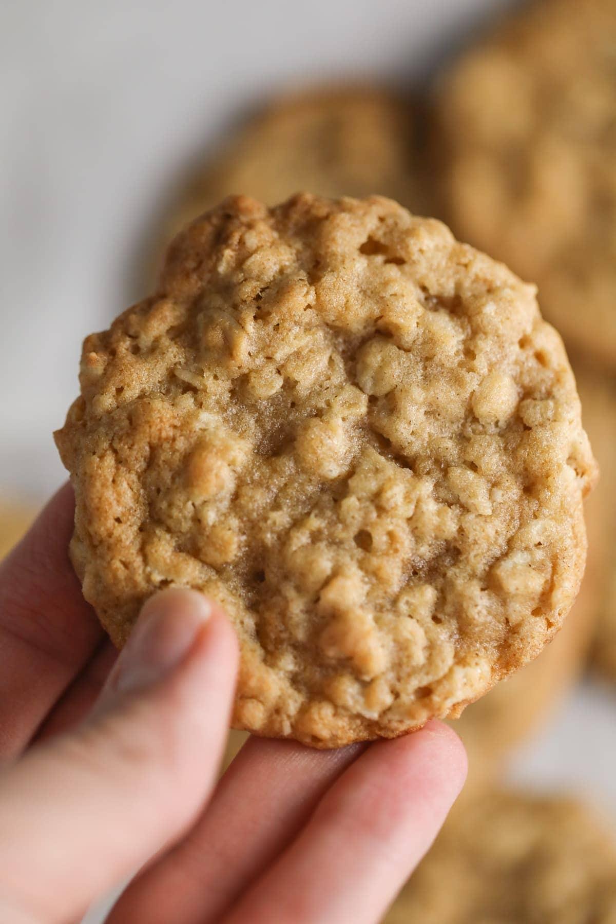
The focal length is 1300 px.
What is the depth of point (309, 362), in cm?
17.5
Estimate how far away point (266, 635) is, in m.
0.169
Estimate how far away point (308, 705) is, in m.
0.168
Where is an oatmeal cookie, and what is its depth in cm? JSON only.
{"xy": [337, 464], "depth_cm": 17.3}
